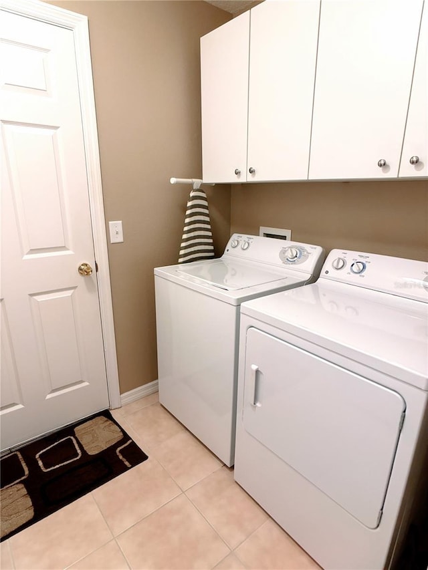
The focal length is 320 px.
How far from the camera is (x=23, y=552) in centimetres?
126

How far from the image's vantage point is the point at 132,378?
7.02 feet

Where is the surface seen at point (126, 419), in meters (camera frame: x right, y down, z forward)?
(-0.55, 0.84, 2.00)

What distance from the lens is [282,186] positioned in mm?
1947

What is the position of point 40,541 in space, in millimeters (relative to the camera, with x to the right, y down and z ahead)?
(-708, 1048, 1301)

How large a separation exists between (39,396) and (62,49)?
5.84 feet

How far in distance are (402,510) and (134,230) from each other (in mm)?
1746

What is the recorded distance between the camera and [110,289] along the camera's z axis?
6.24ft

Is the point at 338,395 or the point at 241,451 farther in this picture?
the point at 241,451

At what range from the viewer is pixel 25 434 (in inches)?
69.9

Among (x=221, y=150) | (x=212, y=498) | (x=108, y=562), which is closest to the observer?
(x=108, y=562)

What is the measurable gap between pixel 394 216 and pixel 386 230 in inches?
2.9

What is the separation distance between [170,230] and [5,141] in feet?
3.14

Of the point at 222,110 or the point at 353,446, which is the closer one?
the point at 353,446

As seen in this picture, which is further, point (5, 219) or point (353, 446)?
point (5, 219)

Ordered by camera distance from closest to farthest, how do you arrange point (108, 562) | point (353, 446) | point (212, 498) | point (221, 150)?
point (353, 446), point (108, 562), point (212, 498), point (221, 150)

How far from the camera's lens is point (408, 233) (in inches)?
56.7

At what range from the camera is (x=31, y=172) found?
154cm

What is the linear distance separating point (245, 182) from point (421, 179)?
0.81 m

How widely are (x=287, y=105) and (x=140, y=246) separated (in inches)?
43.7

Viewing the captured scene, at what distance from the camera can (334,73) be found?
1238mm

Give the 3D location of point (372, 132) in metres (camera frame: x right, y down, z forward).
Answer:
(0.58, -0.56, 1.17)

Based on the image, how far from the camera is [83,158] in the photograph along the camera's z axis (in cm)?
167
